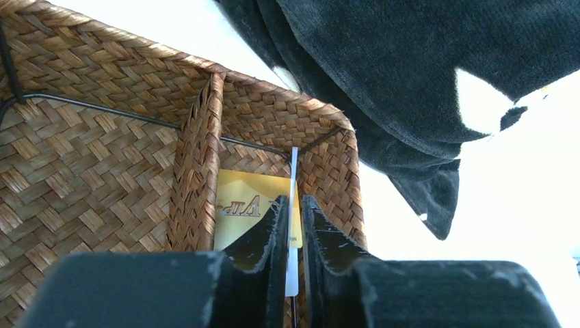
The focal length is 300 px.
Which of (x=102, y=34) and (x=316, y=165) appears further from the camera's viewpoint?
(x=316, y=165)

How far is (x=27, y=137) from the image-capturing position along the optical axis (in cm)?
15.6

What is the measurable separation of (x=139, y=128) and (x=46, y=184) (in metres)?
0.059

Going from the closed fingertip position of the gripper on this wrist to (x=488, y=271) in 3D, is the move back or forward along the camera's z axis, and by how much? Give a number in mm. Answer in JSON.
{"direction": "back", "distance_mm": 117}

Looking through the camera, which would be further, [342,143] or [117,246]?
[342,143]

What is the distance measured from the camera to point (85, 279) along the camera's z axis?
32 millimetres

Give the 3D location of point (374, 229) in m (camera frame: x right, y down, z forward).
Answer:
(0.081, 0.066, 0.299)

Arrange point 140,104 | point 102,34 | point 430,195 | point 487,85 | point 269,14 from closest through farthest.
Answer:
1. point 102,34
2. point 140,104
3. point 487,85
4. point 269,14
5. point 430,195

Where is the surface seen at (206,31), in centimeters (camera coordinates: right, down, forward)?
(-7.8, -11.7, 25.8)

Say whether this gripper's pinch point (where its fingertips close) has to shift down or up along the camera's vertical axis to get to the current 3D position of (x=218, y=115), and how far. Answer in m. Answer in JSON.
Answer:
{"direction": "up", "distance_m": 0.043}

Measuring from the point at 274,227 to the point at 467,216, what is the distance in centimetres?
41.7

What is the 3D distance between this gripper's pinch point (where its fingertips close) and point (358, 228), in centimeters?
4.7

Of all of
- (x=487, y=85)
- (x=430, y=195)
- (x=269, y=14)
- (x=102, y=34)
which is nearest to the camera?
(x=102, y=34)

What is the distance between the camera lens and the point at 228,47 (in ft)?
0.873

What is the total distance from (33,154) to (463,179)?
1.653 feet

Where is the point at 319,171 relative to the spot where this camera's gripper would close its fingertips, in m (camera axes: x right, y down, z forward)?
(0.017, -0.014, 0.064)

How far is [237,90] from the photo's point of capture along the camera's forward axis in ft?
0.546

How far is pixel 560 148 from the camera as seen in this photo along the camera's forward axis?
0.491 m

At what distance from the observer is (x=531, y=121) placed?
18.61 inches

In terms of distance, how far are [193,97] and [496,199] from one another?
54.4cm

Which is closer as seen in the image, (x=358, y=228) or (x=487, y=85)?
(x=358, y=228)

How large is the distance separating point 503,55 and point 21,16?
0.260 meters

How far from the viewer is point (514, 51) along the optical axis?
0.188 m

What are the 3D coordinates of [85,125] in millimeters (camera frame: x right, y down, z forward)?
(-125, -23, 174)

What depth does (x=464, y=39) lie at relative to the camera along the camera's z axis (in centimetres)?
19.1

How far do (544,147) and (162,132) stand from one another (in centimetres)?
59.7

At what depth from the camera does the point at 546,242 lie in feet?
1.920
